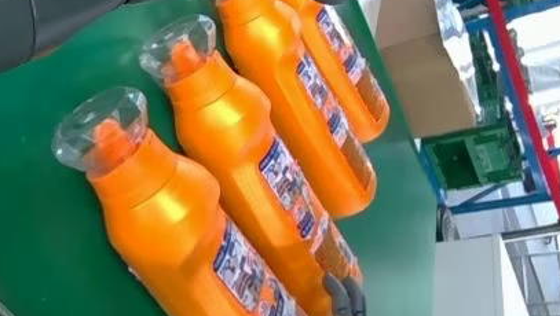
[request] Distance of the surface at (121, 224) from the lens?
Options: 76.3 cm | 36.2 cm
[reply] 36.2 cm
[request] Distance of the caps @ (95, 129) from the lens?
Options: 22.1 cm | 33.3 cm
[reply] 33.3 cm
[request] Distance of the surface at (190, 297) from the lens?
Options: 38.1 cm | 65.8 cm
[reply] 38.1 cm
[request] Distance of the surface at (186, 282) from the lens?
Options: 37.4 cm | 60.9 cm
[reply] 37.4 cm
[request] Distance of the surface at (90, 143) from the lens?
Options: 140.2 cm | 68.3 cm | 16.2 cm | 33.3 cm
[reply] 33.3 cm
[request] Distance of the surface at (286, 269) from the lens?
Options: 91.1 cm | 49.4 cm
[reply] 49.4 cm
